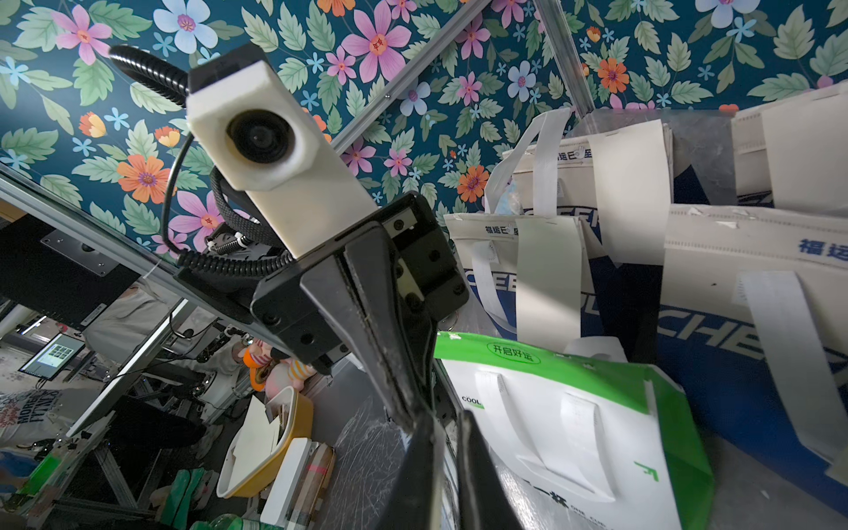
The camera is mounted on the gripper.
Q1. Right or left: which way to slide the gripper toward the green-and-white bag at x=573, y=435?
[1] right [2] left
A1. [1]

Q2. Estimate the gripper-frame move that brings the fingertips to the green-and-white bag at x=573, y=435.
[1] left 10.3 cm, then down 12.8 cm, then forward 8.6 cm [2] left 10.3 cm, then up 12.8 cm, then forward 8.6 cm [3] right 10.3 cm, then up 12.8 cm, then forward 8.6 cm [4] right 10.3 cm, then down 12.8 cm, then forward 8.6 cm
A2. [4]

